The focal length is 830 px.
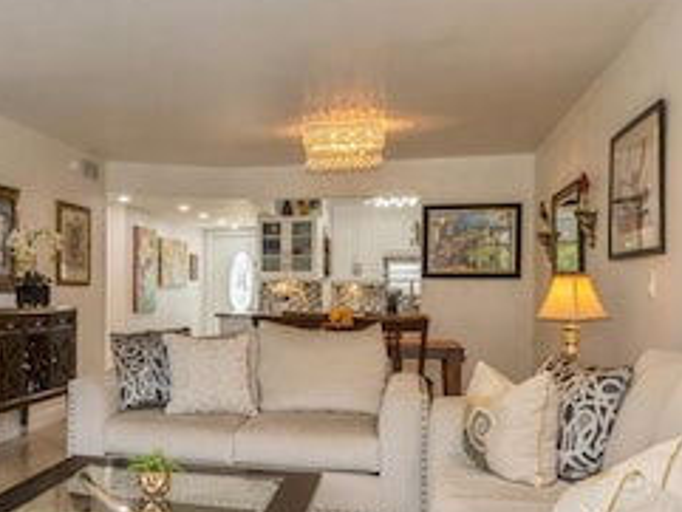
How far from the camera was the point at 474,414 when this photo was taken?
11.4ft

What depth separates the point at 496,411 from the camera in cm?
330

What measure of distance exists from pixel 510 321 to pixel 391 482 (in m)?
4.73

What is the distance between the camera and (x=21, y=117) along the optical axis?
5747 millimetres

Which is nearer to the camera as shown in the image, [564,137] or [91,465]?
[91,465]

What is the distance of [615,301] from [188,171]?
184 inches

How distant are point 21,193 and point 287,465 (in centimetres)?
333

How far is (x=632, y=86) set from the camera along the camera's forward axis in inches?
182

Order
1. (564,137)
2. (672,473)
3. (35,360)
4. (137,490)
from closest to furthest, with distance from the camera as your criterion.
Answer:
(672,473), (137,490), (35,360), (564,137)

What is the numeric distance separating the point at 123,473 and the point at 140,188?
211 inches

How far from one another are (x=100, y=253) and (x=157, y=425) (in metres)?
4.10

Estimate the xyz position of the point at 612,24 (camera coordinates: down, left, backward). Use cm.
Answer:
(-109, -120, -438)

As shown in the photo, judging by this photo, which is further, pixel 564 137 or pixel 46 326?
pixel 564 137

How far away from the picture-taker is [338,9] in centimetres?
382

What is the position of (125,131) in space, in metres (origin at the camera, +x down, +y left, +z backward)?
(-1.00, 1.72, -6.46)

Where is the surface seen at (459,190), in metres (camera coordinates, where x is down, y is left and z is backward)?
(-0.61, -1.01, -8.41)

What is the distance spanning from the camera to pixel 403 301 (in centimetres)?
877

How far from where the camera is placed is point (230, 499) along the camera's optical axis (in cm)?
282

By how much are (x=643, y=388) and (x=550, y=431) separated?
0.33 meters

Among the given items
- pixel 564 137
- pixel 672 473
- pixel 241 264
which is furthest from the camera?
pixel 241 264

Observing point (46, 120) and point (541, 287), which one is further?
point (541, 287)

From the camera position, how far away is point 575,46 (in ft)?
15.6

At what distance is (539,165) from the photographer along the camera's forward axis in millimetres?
8065
